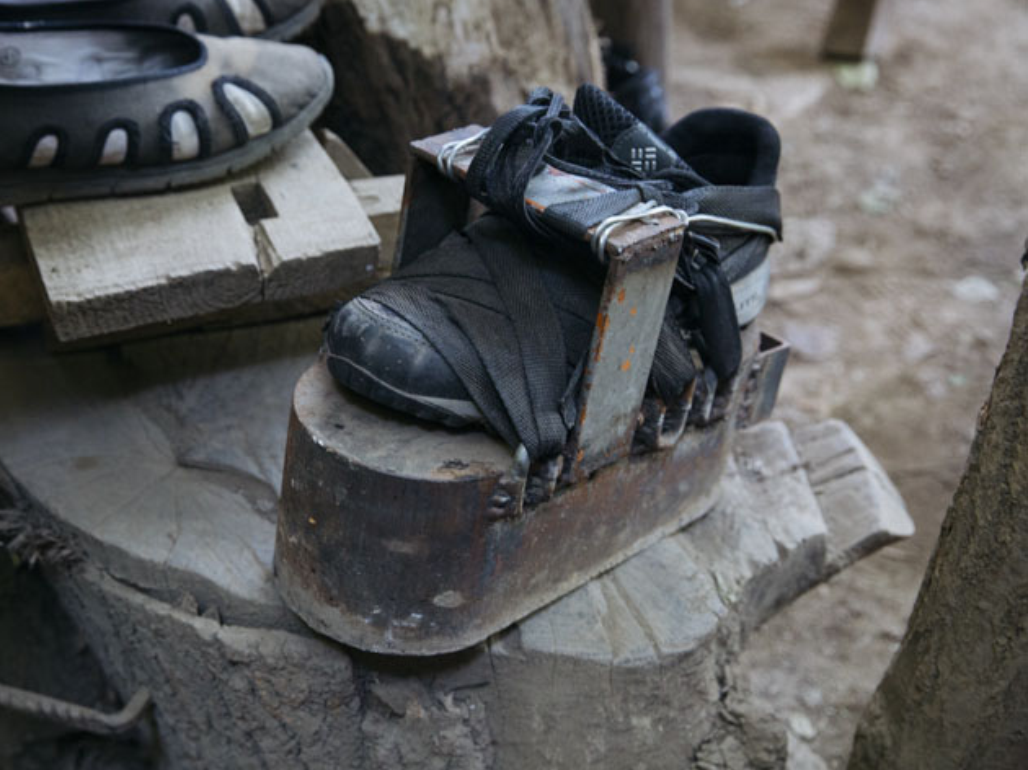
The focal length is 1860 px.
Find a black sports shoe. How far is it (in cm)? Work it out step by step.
Position in the image: (549, 273)
Endpoints: (356, 390), (777, 142)
Size in the image = sqrt((777 - 356)^2 + (390 - 142)^2) = 489 px
Actual size ≈ 22.1 cm
Depth = focal length * actual size / size in the image = 1860 * 22.1 / 489 = 84.1 cm
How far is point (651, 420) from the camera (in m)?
0.87
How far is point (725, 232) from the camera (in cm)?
87.5
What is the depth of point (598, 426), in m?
0.84
